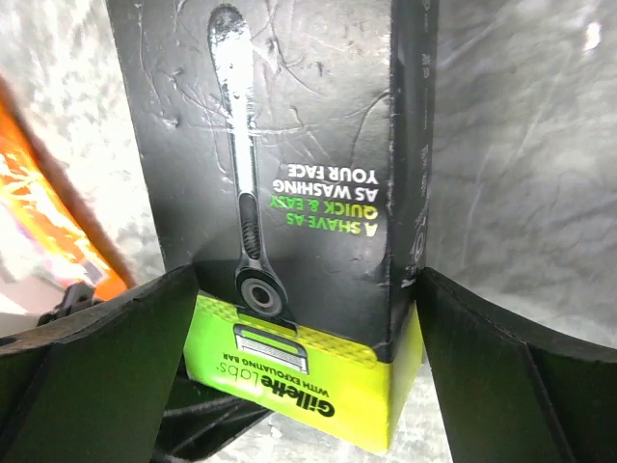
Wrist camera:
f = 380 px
Input: If this photo were printed on thin paper and viewed through the back against a light, would the orange pack at (73,260) appear to the left or right of the black-and-lime pack at (281,113)?
Output: Right.
Input: In the camera's image, would moving the orange pack at (73,260) straight to the right head it toward the black-and-lime pack at (281,113)?
Output: Yes.
Input: Which of the black-and-lime pack at (281,113) or the orange pack at (73,260) could a straight wire from the camera reach only using the longer length?
Output: The orange pack.
Input: With pixel rows counted downward from the top edge, which has the smaller row number, the orange pack at (73,260) or the black-and-lime pack at (281,113)?
Output: The black-and-lime pack.
